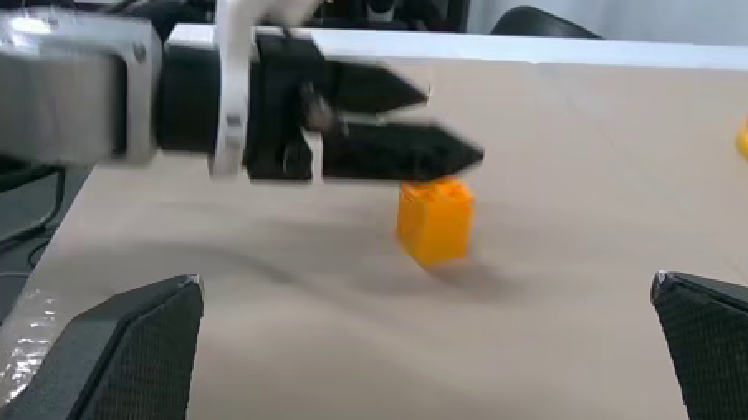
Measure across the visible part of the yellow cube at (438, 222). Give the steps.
True size ≈ 4.0 cm
Opposite edges: (397, 222), (470, 222)
Size in the image = 470 - 397 = 73 px
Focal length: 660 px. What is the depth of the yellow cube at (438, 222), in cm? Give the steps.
Depth = focal length × true size / size in the image = 660 × 4.0 / 73 = 36.2 cm
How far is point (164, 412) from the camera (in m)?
0.08
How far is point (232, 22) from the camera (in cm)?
26.7
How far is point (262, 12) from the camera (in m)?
0.27
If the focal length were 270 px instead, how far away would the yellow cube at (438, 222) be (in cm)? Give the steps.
Depth = focal length × true size / size in the image = 270 × 4.0 / 73 = 14.8 cm
